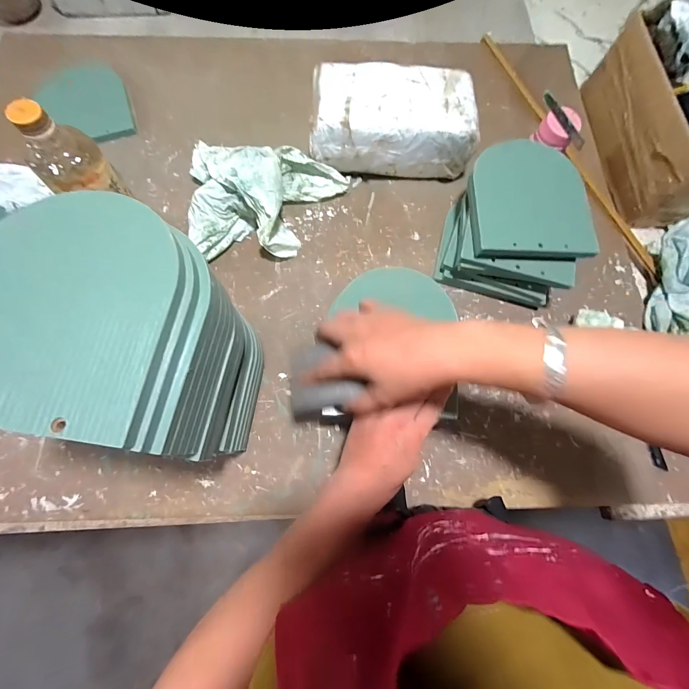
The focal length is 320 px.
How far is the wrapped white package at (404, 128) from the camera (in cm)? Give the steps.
Opposite edges: (311, 120), (478, 120)
Actual size: about 25.6 cm
Apparent size = 478 - 311 = 167 px
Depth = focal length * actual size / apparent size = 320 * 25.6 / 167 = 49.1 cm
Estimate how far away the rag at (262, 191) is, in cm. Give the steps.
Opposite edges: (195, 181), (352, 181)
Actual size: about 23.0 cm
Apparent size = 352 - 195 = 157 px
Depth = focal length * actual size / apparent size = 320 * 23.0 / 157 = 46.9 cm
